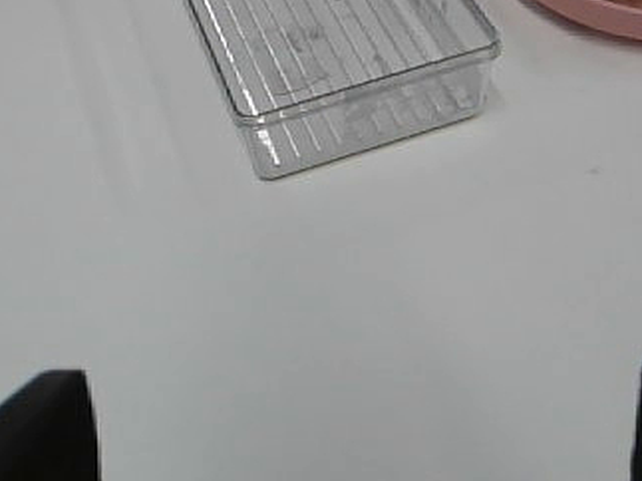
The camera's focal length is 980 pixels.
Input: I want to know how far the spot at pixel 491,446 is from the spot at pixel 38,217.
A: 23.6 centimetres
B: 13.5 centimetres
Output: A
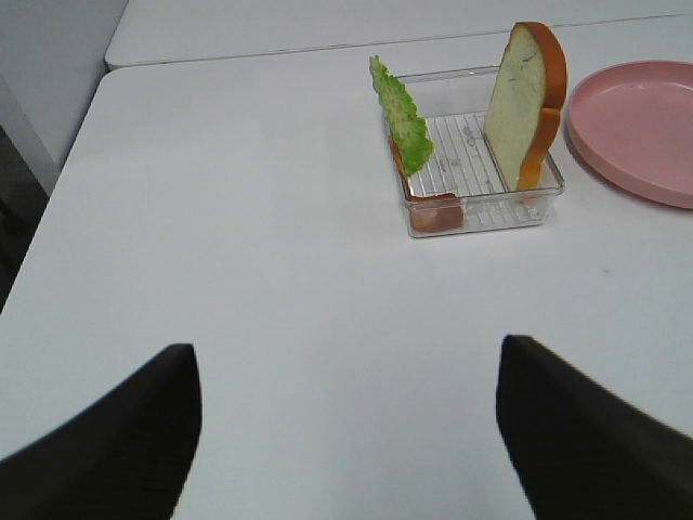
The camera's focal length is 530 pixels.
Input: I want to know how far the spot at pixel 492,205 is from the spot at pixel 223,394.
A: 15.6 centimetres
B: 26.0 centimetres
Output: B
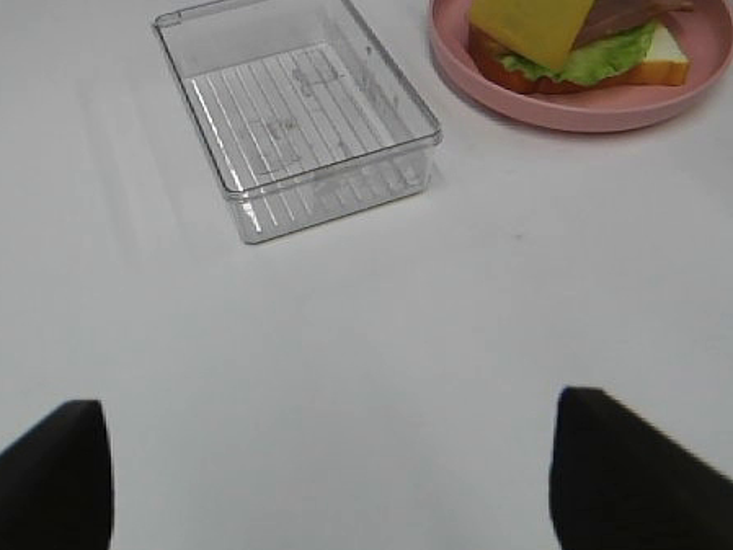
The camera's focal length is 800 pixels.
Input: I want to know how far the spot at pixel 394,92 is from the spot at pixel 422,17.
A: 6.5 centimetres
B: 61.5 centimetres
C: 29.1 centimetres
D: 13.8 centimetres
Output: D
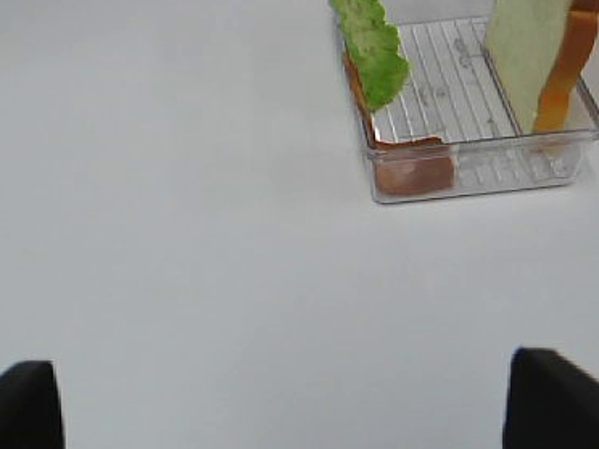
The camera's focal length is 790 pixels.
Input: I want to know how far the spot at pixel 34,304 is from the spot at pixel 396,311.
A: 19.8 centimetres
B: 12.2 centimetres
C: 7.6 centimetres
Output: A
